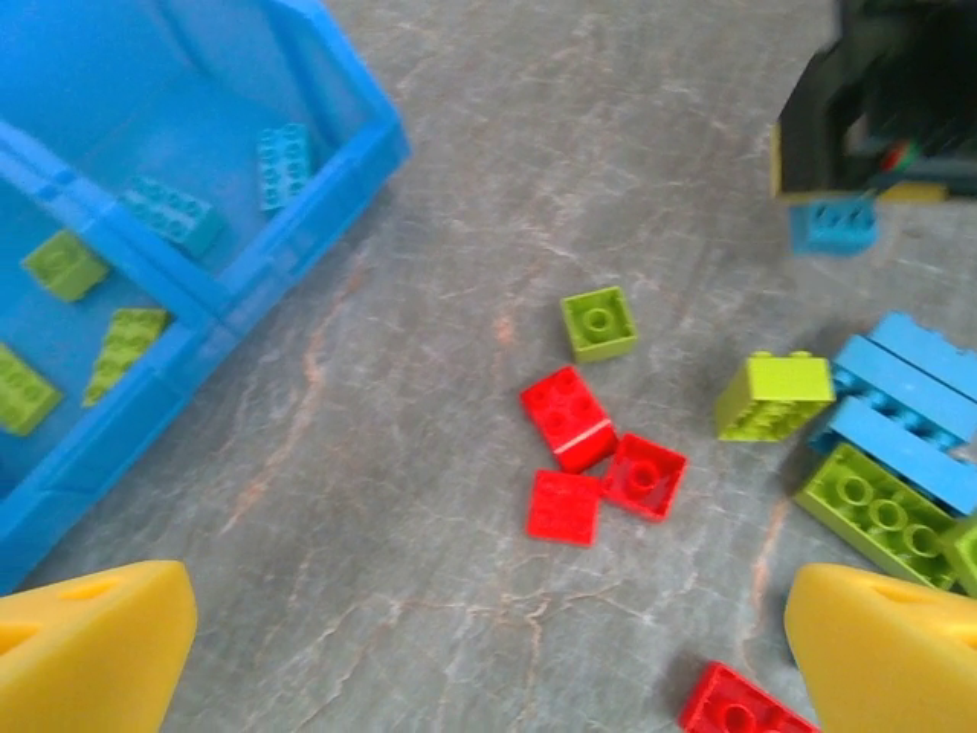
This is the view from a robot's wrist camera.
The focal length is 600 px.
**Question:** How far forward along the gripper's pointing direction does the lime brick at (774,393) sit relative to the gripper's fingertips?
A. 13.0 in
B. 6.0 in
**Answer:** B

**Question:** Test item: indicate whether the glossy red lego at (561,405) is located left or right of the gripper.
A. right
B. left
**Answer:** A

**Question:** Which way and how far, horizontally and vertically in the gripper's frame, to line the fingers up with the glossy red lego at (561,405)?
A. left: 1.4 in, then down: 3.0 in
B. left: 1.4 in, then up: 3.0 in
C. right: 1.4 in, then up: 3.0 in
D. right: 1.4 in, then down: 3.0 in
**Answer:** D

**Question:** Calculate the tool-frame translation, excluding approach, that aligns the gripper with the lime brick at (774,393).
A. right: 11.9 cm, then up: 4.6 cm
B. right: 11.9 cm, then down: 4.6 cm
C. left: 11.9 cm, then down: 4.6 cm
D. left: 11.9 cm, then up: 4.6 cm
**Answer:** B

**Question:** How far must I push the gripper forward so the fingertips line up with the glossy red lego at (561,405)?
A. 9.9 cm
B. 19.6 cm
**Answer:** B

